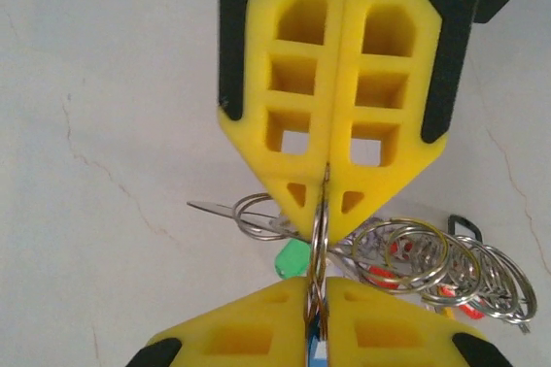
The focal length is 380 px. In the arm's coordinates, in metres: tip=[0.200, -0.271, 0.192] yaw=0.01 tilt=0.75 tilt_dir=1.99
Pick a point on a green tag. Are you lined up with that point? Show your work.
Green tag: pixel (292, 259)
Where the gripper would land, going straight down: (410, 262)
Error right in the picture ≈ -0.075 m
Error up in the picture ≈ 0.003 m
Picture right, in the arm's axes = (cos(yaw), sin(yaw)) = (cos(0.01), sin(0.01)) = (1.000, 0.010)
Picture up, in the arm's axes = (-sin(yaw), cos(yaw)) = (-0.010, 1.000)
Move = error right × picture right + error up × picture up = -0.075 × (1.000, 0.010) + 0.003 × (-0.010, 1.000) = (-0.075, 0.002) m
New position = tip + move = (0.200, -0.271) + (-0.075, 0.002) = (0.125, -0.269) m
Distance to move = √((-0.075)² + 0.002²) = 0.075 m
Lined up (within 0.02 m)? 0.075 ≥ 0.02, so no
